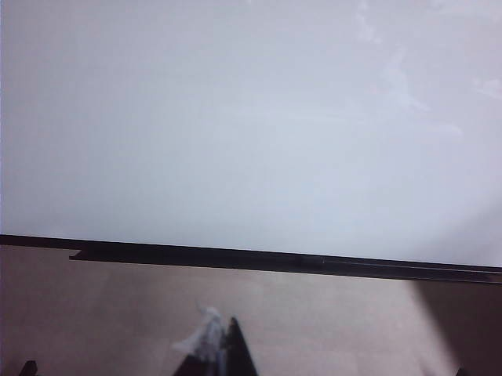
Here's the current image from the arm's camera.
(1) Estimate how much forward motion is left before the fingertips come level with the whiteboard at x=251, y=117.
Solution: 35.2 cm
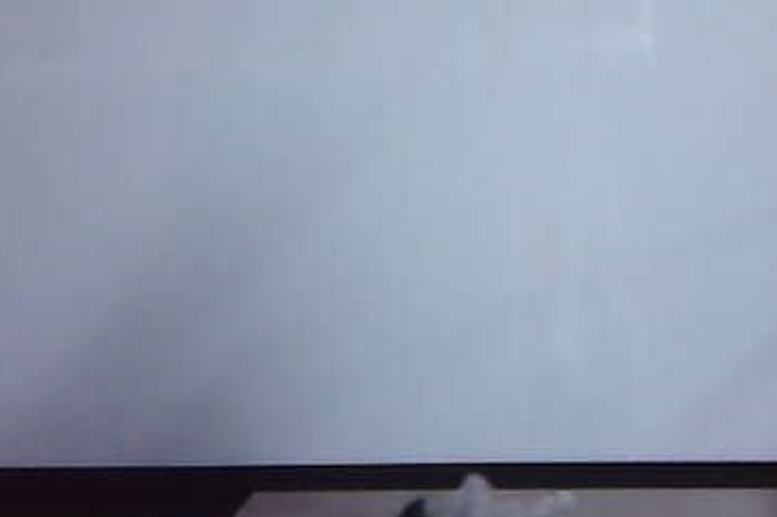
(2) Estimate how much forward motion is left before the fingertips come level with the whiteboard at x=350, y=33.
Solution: 31.6 cm
